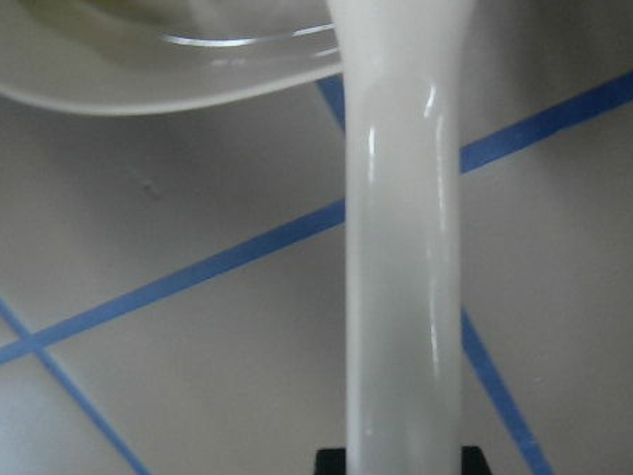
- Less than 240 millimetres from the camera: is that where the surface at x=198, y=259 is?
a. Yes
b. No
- b
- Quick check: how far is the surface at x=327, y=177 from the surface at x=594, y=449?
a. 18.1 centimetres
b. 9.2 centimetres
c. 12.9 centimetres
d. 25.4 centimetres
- a
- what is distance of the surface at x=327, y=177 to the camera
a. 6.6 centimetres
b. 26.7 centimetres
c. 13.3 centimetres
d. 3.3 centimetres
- b
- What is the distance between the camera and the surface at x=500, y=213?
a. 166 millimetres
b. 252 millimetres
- b
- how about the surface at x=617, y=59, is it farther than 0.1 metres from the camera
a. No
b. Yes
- b
